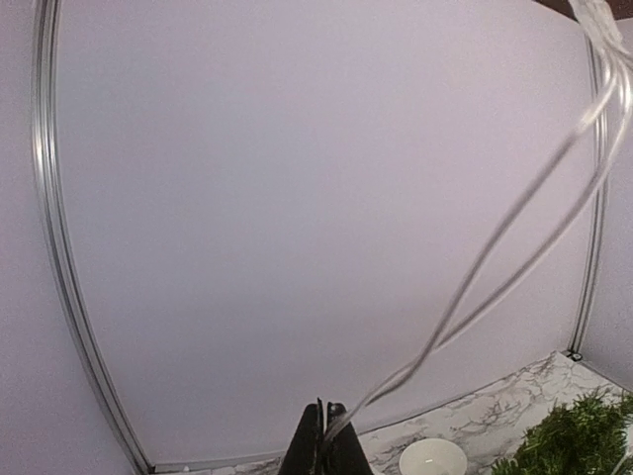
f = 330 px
### Tell which is farther away: pixel (x=446, y=17) or pixel (x=67, y=370).
pixel (x=446, y=17)

### What's the depth of pixel (x=418, y=259) in this frame? Measure in centimetres. Just the number.
58.7

### What distance separates pixel (x=93, y=106) from the camera? Measure in centimetres. Just the number.
39.2

### how far away is pixel (x=496, y=335) from the camera in this shot
Measure in centimetres. Just the number.
69.1

### how far away is pixel (x=86, y=284) from the camera in this shot
Measure in centimetres. Just the number.
44.5

### Kindly provide the distance between pixel (x=93, y=106) and pixel (x=496, y=335). Measure in centimetres. Just the number.
91.1

### depth from camera for pixel (x=376, y=48)
Measure in centimetres. Just the number.
48.2

